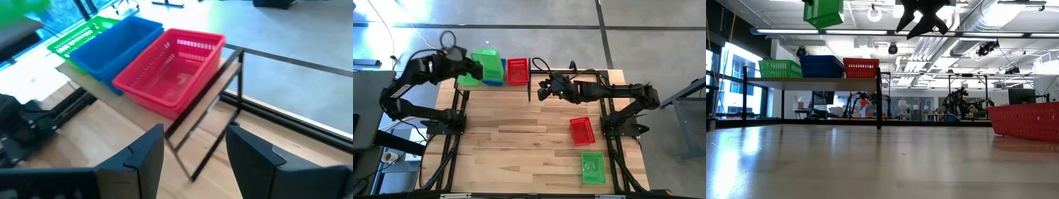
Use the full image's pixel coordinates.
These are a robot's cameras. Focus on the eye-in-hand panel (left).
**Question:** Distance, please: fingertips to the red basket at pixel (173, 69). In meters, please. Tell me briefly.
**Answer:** Measured at the fingertips, my distance to the red basket at pixel (173, 69) is 0.251 meters.

